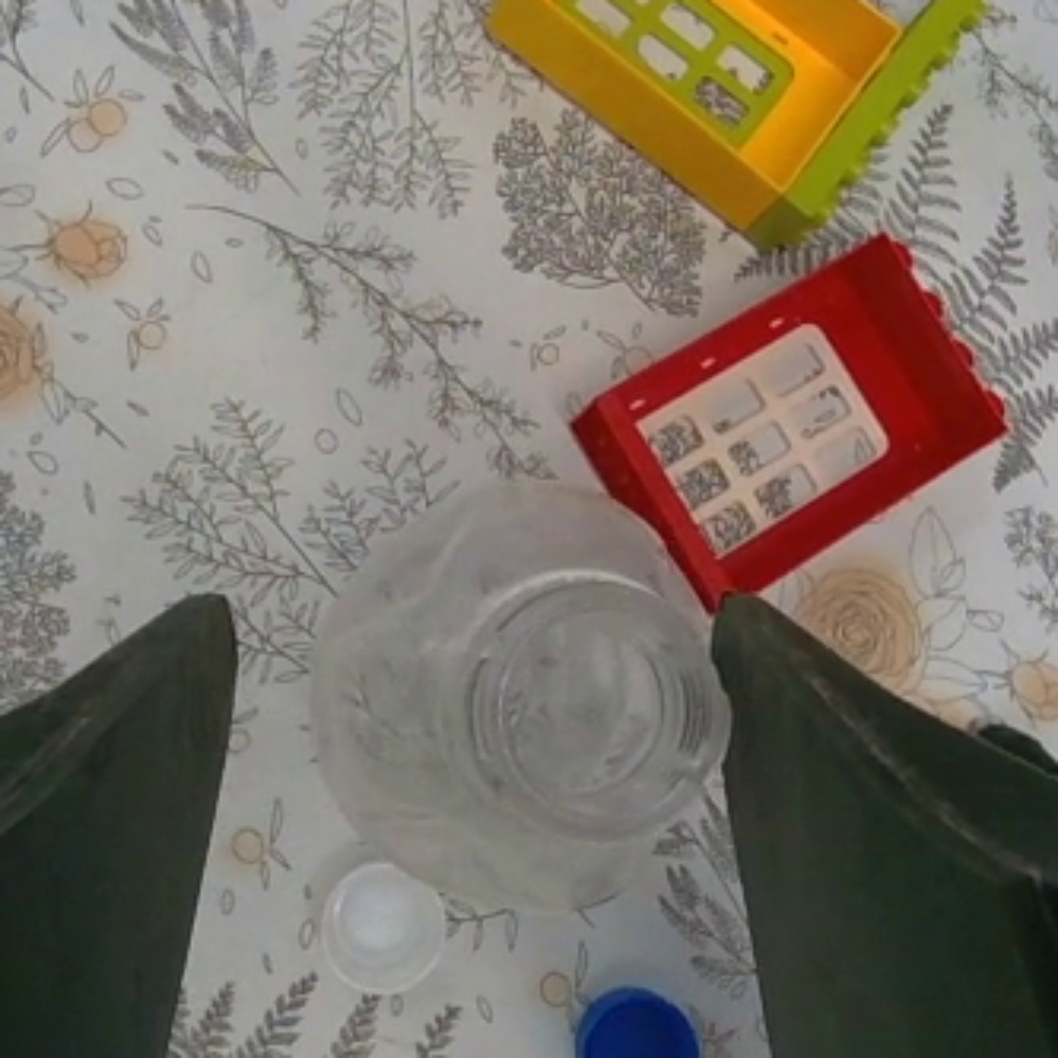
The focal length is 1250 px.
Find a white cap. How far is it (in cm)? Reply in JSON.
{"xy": [379, 922], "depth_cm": 32.0}
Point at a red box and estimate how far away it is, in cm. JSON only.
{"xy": [868, 401], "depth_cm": 36.2}
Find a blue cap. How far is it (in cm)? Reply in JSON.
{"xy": [633, 1037], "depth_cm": 31.5}
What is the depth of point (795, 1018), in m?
0.110
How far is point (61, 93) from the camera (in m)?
0.346
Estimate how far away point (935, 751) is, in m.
0.094
